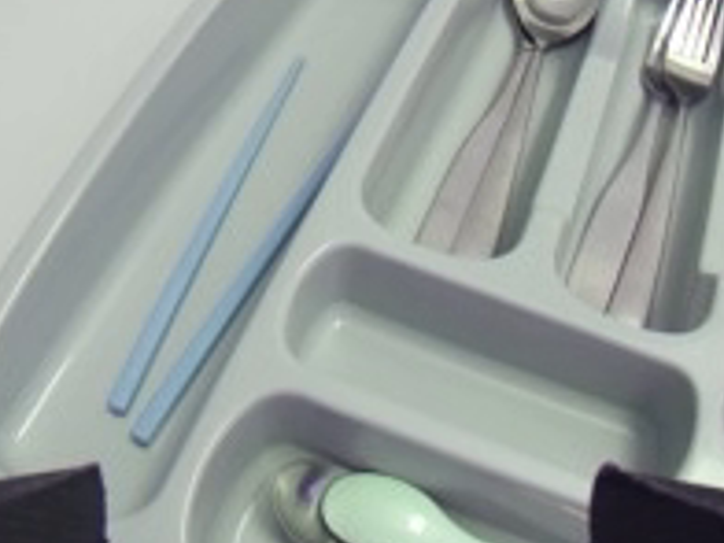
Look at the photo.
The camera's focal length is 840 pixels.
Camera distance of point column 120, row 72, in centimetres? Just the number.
36.0
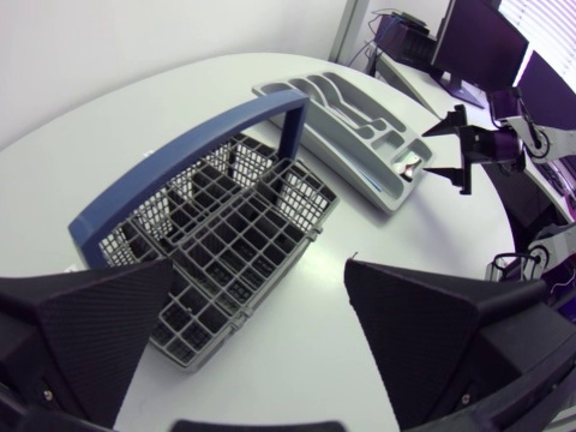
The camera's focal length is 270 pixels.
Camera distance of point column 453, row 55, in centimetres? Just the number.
90.7
